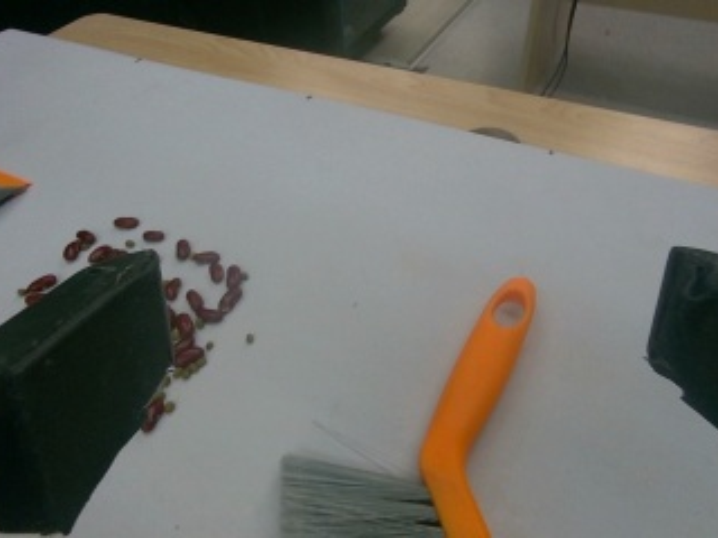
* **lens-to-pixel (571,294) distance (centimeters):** 26.2
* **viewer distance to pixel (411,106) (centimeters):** 42.6
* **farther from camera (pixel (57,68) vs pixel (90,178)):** pixel (57,68)
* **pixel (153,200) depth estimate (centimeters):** 34.2
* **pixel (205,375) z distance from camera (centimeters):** 24.8
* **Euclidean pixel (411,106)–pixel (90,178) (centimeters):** 26.3
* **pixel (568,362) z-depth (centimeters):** 23.6
